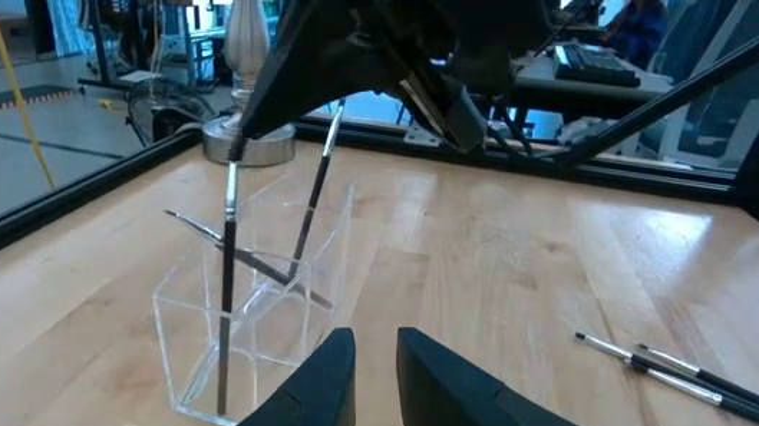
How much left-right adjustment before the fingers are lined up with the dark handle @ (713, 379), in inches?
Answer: right by 10
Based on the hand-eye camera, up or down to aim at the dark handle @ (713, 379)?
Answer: down
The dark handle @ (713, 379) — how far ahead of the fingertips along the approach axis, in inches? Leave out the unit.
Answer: 6
